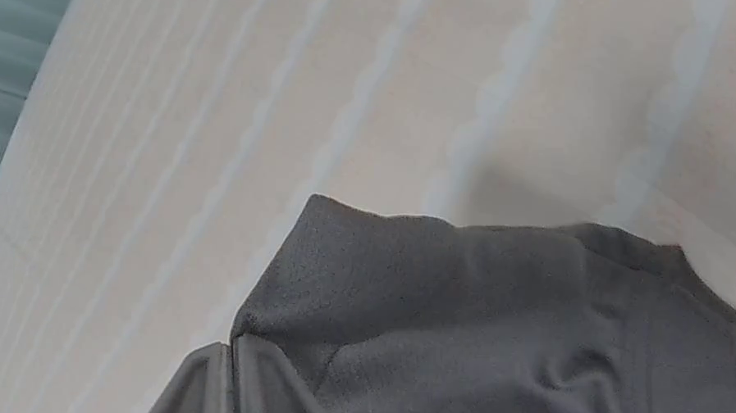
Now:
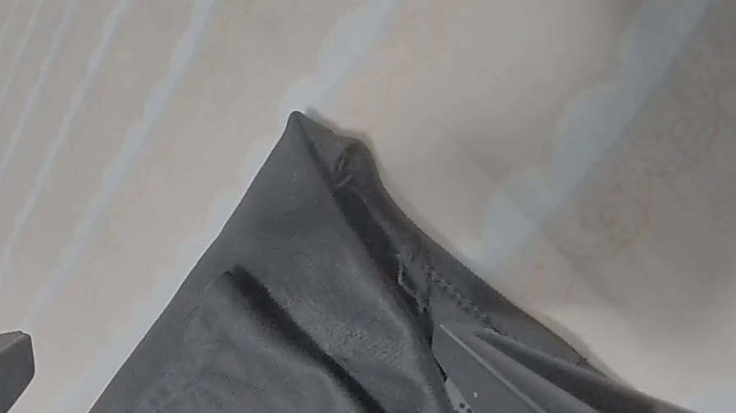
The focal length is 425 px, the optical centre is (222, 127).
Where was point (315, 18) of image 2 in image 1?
[600, 154]
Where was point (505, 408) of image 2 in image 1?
on the gripper
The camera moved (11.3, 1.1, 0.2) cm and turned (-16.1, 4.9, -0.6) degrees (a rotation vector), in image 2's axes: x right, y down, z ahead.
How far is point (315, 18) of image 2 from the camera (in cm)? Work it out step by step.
In image 1: (600, 154)
Lens distortion: too large to triangulate
Depth ≈ 15.3 cm
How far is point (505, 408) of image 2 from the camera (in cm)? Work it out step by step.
In image 1: it moves with the camera, so can't triangulate
Depth ≈ 5.9 cm
